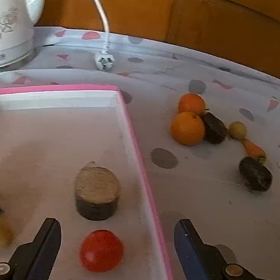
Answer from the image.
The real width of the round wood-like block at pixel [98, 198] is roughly 3.4 centimetres.
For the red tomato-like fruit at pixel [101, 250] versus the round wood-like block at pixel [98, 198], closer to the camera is the red tomato-like fruit.
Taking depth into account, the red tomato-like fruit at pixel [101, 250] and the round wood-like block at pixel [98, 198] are 4.1 centimetres apart.
